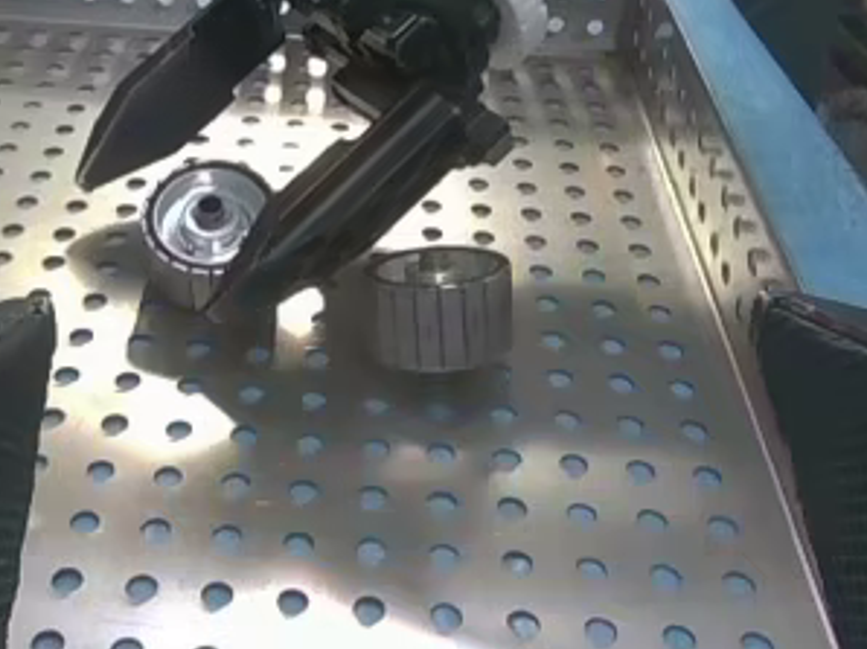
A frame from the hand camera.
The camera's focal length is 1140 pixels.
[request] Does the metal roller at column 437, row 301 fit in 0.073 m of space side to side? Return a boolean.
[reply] true
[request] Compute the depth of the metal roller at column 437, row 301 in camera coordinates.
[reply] 0.256 m
